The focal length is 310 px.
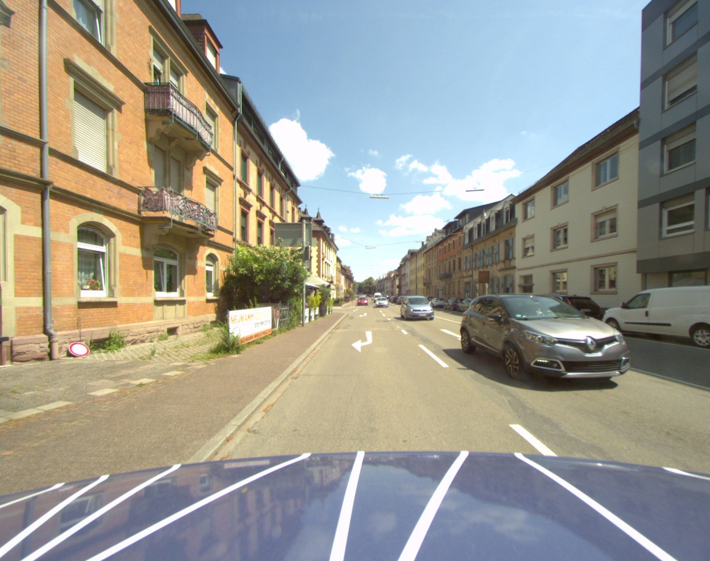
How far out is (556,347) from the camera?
4865mm

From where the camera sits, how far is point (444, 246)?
5115 cm

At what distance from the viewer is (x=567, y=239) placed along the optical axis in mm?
22894

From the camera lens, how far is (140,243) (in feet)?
32.5

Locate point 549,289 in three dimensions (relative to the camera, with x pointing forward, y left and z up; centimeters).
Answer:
(2174, -1401, -68)

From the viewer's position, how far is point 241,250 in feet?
56.0

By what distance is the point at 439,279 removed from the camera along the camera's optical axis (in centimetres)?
5376

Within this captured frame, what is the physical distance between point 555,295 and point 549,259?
2.77 meters

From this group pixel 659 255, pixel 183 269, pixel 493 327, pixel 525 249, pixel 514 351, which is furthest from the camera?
pixel 525 249

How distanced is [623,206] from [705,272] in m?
5.24

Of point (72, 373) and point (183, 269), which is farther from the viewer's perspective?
point (183, 269)

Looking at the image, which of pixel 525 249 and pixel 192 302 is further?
pixel 525 249

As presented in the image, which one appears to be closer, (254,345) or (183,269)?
(254,345)

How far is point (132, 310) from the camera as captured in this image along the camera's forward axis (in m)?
9.51

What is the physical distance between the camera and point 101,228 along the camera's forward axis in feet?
28.0

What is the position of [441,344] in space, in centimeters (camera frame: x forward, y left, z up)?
(1047, -303, -226)

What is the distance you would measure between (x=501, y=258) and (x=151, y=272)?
28.8 metres

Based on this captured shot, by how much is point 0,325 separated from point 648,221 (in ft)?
72.4

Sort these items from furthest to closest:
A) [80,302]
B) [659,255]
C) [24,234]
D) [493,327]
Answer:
[659,255] → [80,302] → [24,234] → [493,327]

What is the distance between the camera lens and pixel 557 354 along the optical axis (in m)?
4.81

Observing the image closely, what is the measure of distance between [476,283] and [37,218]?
3712 cm

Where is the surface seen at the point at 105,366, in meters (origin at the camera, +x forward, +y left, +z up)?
(7.01, 5.68, -1.99)

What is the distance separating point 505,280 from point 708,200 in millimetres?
17551
